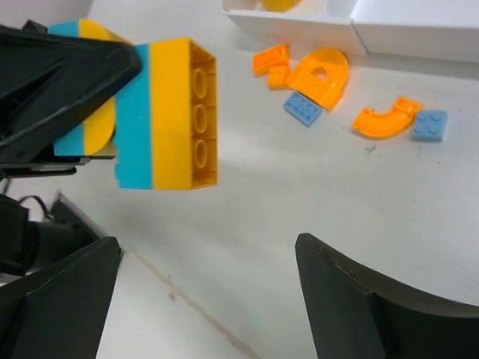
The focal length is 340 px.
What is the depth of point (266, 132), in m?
0.29
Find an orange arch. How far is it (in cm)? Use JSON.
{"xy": [320, 76], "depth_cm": 26.8}
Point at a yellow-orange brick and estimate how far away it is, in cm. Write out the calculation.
Position in the image: (184, 114)
Opposite edges: (181, 38), (185, 189)
Span in the image = sqrt((185 - 181)^2 + (189 - 38)^2) = 151 px
True span: about 6.3 cm
Distance from the camera = focal length * true span / span in the image = 340 * 6.3 / 151 = 14.2 cm
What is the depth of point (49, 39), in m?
0.15
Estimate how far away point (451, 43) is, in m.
0.19
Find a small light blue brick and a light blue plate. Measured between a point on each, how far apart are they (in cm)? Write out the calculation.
Small light blue brick: pixel (429, 124), depth: about 20.5 cm
Light blue plate: pixel (303, 108), depth: about 26.9 cm
Difference across the image: about 6.7 cm
Depth difference = 26.9 - 20.5 = 6.4 cm
Distance = sqrt(difference across the image^2 + depth difference^2) = sqrt(6.7^2 + 6.4^2) = 9.3 cm
